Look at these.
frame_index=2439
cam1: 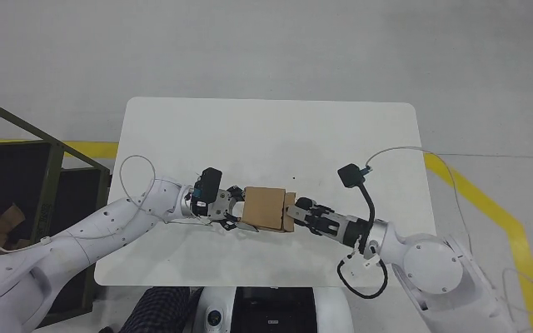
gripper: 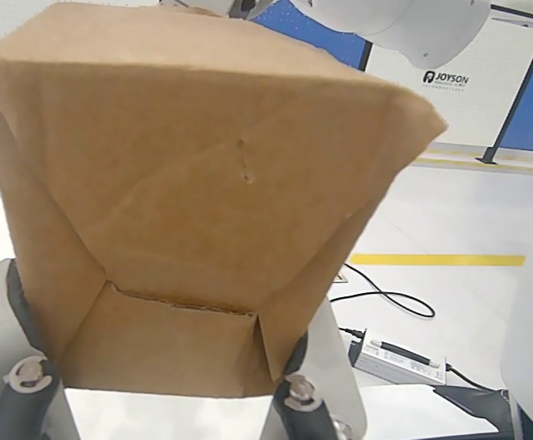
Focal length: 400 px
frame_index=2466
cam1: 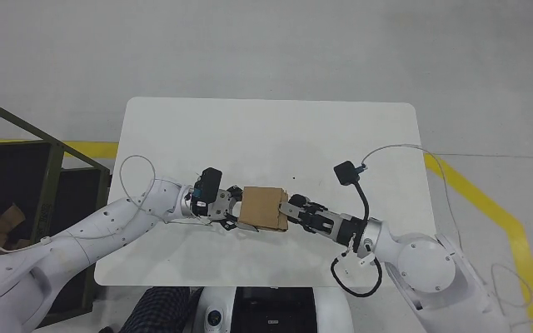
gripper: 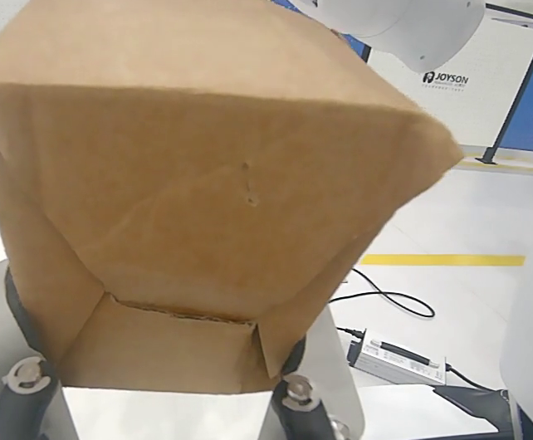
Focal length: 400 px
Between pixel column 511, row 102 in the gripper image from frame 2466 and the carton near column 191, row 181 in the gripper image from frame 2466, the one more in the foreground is the carton near column 191, row 181 in the gripper image from frame 2466.
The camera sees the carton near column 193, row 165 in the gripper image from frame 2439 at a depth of 0.075 meters.
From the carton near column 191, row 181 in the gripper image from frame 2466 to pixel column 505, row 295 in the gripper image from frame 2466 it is 2.134 meters.
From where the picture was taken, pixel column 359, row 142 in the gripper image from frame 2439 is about 0.080 meters away.
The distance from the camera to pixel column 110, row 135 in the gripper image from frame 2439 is 0.069 meters.
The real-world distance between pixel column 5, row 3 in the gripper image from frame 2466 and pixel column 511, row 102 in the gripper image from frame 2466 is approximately 3.837 meters.
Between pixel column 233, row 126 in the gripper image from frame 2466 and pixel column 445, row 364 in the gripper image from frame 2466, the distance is 1.558 meters.
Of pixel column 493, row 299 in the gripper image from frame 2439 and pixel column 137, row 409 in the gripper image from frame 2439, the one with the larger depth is pixel column 493, row 299 in the gripper image from frame 2439.
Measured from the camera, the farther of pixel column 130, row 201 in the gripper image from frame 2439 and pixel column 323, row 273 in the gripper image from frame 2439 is pixel column 323, row 273 in the gripper image from frame 2439.
